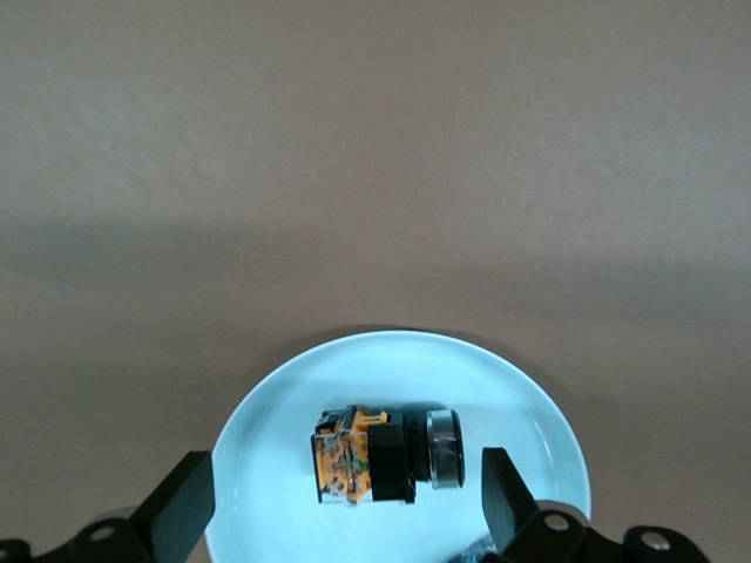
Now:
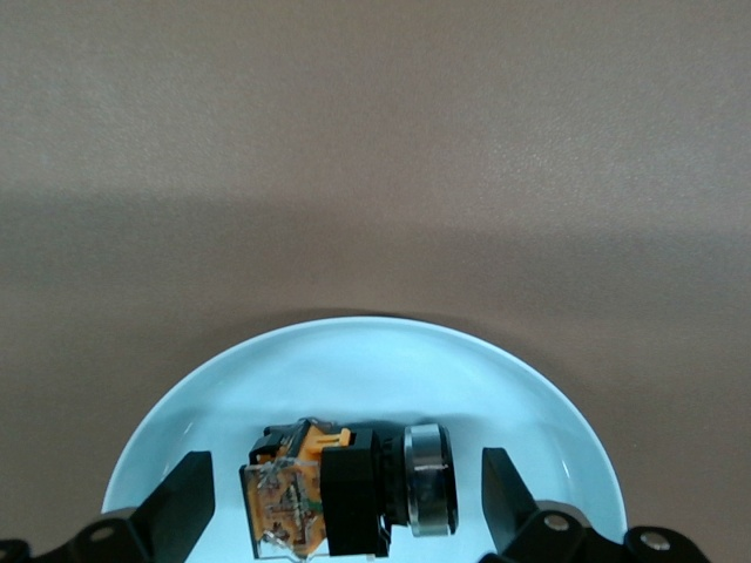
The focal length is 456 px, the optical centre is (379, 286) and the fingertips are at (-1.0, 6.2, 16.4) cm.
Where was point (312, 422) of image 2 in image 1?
[358, 408]
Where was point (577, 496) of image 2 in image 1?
[555, 471]
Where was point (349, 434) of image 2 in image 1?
[386, 415]
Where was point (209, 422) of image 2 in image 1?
[282, 408]
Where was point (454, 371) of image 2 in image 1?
[462, 371]
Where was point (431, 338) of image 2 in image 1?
[446, 347]
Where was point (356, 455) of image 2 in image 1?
[392, 429]
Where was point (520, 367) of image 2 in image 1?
[510, 368]
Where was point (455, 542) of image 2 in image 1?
[464, 495]
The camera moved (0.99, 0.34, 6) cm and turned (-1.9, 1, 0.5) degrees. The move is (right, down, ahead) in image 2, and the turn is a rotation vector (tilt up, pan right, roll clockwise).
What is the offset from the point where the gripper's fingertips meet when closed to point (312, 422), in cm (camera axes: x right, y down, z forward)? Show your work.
Match in image 1: (358, 408)
Lens distortion: small
Corrected for the turn = (358, 408) rotated by (1.9, -1, -0.5) degrees = (351, 392)
Shift in x = 351 − 312 = 39 px
Pixels from centre = 351 − 379 = -28 px
Depth = (focal length × move right − pixels from centre × move ahead) ÷ shift = (456 × 0.99 − (-28) × 6) ÷ 39 = (451.44 − (-168)) ÷ 39 = 619.44 ÷ 39 = 15.9 cm
Right of the camera = (x − centre x) × depth ÷ focal length = (312 − 379) × 15.9 ÷ 456 = -2.3 cm
Down from the camera = (y − centre y) × depth ÷ focal length = (422 − 286) × 15.9 ÷ 456 = 4.7 cm
From the fingertips = (right, down, depth) − fingertips = (-2.3, 4.7, 15.9) − (-1.0, 6.2, 16.4) = (-1.3, -1.5, -0.5) cm
Between the fingers? maybe
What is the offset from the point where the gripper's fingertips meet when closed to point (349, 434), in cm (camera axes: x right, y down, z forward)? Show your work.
Match in image 1: (386, 415)
Lens distortion: small
Corrected for the turn = (386, 415) rotated by (1.9, -1, -0.5) degrees = (379, 399)
Shift in y = 399 − 434 = -35 px
Pixels from centre = 399 − 286 = 113 px
Depth = (focal length × move down − pixels from centre × move ahead) ÷ shift = (456 × 0.34 − 113 × 6) ÷ (-35) = (155.04 − 678) ÷ (-35) = -522.96 ÷ (-35) = 14.9 cm
Right of the camera = (x − centre x) × depth ÷ focal length = (349 − 379) × 14.9 ÷ 456 = -1.0 cm
Down from the camera = (y − centre y) × depth ÷ focal length = (434 − 286) × 14.9 ÷ 456 = 4.8 cm
From the fingertips = (right, down, depth) − fingertips = (-1.0, 4.8, 14.9) − (-1.0, 6.2, 16.4) = (0.0, -1.4, -1.5) cm
Between the fingers? maybe
